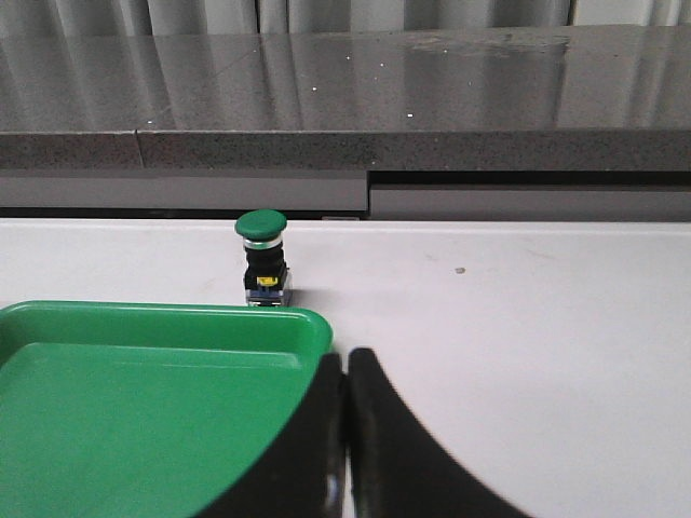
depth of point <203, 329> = 15 inches
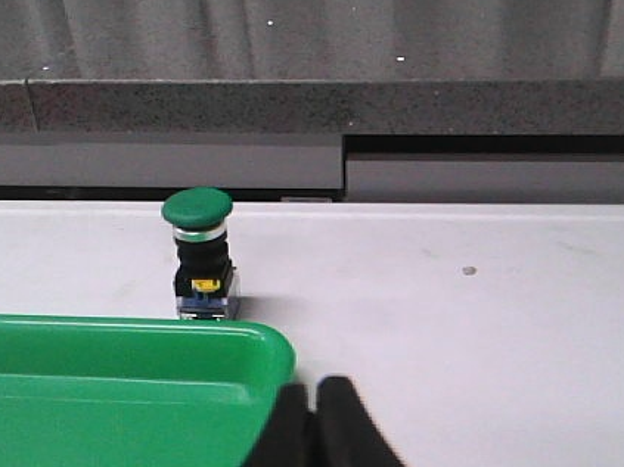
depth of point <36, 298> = 18 inches
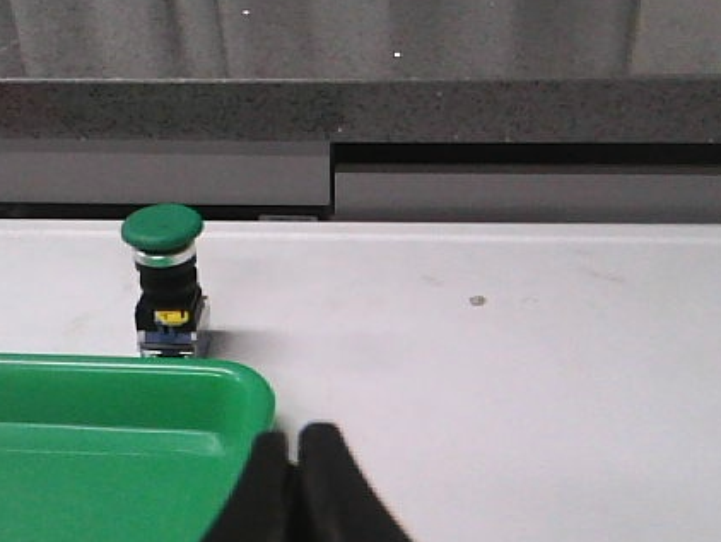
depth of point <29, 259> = 20 inches
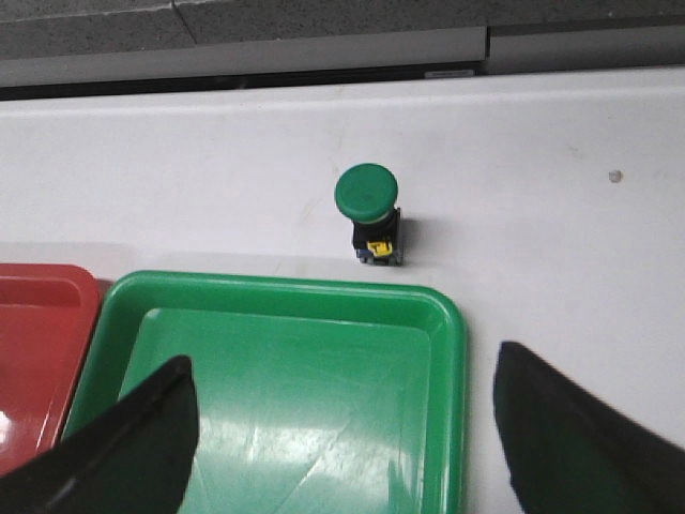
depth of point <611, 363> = 12 inches
